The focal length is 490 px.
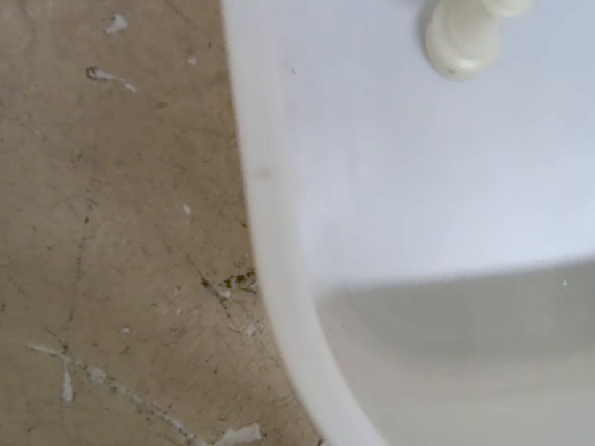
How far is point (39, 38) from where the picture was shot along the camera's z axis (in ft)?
0.41

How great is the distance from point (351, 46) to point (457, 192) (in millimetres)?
43

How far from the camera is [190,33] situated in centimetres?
12.8

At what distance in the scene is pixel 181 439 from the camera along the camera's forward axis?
0.385ft

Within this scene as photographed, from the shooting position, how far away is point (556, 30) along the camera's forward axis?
134 mm

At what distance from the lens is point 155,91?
0.13 meters

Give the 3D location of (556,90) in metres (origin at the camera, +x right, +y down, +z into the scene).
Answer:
(0.069, -0.032, 0.132)

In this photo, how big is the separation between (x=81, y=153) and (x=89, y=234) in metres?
0.02

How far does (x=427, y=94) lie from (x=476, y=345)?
0.06 metres

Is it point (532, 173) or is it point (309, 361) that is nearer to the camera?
point (309, 361)

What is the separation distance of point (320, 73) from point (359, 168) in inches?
0.93

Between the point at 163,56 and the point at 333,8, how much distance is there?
0.04 meters

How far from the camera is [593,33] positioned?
13.5 centimetres

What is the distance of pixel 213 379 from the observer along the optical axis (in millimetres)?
119

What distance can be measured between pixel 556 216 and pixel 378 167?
0.05 m

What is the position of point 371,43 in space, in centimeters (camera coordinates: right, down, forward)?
(1.9, -4.1, 12.9)

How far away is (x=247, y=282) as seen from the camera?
0.12 metres

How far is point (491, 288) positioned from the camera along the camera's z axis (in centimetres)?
12.5

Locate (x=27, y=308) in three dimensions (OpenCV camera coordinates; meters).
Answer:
(-0.063, 0.020, 0.118)
